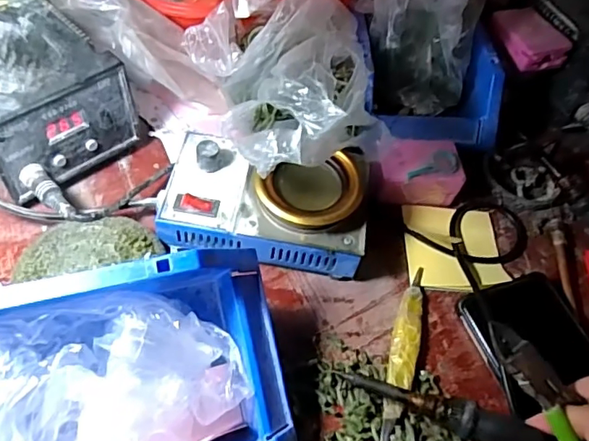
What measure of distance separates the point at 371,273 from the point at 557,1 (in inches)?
12.78

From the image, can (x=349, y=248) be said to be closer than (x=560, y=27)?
Yes

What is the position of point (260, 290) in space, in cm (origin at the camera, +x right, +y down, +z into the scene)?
(-2.1, 4.4, 33.0)

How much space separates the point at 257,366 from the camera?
0.310 m

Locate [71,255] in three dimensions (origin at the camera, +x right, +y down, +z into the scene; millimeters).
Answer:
(-153, 24, 357)

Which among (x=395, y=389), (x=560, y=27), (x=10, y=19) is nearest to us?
(x=395, y=389)

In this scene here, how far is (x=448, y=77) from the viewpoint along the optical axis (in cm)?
47.4

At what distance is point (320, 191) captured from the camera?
1.288ft

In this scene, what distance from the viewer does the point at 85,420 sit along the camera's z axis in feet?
0.912

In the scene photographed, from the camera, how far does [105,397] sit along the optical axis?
27.9 cm

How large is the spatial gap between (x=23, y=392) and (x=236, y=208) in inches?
7.13

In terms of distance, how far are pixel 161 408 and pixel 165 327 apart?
0.136ft

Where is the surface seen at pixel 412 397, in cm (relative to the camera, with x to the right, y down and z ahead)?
(7.2, 10.8, 33.0)

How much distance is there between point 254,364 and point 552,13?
43.0cm

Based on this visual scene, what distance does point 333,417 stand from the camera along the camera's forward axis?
1.150 feet

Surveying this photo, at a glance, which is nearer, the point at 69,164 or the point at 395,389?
the point at 395,389

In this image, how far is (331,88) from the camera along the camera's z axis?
0.327 meters

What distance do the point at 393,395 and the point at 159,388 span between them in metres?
0.144

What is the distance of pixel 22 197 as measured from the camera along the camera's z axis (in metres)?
0.400

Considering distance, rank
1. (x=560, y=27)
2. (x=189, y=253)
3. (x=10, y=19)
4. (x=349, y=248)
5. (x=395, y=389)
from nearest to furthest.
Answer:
1. (x=189, y=253)
2. (x=395, y=389)
3. (x=349, y=248)
4. (x=10, y=19)
5. (x=560, y=27)

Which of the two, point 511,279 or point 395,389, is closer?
point 395,389

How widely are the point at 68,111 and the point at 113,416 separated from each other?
0.225m

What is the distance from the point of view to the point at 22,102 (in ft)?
1.169
